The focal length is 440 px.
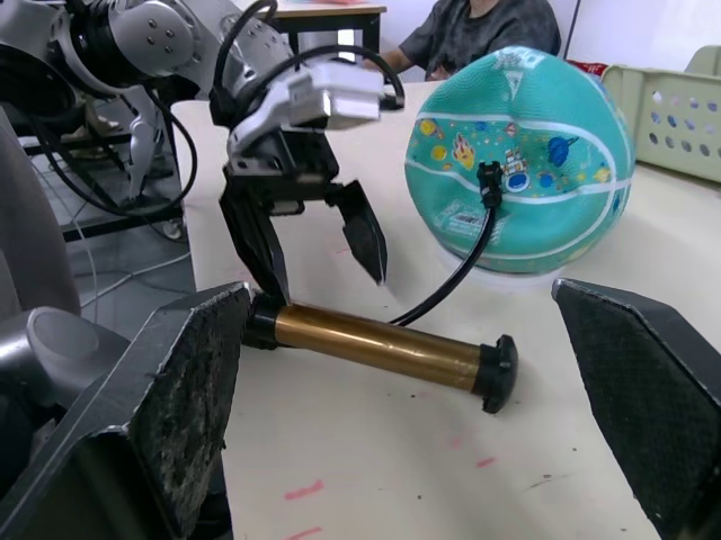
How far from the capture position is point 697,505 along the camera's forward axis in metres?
0.063

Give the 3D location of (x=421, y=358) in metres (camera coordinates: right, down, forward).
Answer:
(0.037, 0.055, 0.266)

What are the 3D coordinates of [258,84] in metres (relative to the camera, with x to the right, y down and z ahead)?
(-0.064, -0.114, 0.276)

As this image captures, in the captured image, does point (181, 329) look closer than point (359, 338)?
Yes

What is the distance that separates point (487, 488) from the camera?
0.761 feet

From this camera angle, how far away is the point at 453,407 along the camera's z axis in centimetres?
27.3

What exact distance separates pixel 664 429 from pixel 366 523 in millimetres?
190

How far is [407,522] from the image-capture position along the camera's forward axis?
21.9 centimetres

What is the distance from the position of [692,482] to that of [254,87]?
0.283 m

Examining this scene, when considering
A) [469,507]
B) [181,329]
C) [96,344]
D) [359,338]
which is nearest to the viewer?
[181,329]

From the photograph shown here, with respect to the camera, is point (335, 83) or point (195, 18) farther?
point (195, 18)

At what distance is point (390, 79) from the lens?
0.915 feet

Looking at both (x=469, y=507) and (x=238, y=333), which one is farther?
(x=469, y=507)

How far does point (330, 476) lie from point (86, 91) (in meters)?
0.322

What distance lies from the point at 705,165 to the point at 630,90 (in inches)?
4.68

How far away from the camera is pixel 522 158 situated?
32.3cm

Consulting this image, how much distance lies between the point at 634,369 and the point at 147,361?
0.078 meters

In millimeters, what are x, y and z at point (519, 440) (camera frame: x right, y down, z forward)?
(93, 101, 254)

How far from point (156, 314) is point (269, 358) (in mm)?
240

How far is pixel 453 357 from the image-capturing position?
26.4cm

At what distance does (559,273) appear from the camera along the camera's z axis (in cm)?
37.6

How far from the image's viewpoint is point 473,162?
355 mm

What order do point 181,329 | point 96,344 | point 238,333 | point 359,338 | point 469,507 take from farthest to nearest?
point 96,344
point 359,338
point 469,507
point 238,333
point 181,329
